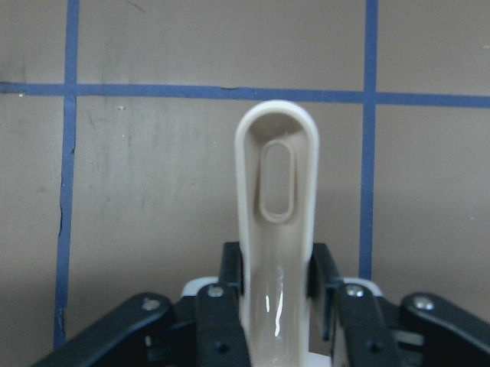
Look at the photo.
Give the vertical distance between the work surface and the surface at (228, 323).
18.3 cm
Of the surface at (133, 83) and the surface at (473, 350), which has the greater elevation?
The surface at (473, 350)
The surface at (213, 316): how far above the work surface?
18.0 cm
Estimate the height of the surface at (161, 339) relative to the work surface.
17.5 cm
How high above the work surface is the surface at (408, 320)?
17.1 cm
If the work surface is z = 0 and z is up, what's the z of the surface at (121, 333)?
18.6 cm
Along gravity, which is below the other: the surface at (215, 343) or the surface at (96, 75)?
The surface at (96, 75)
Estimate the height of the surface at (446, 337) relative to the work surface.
17.8 cm
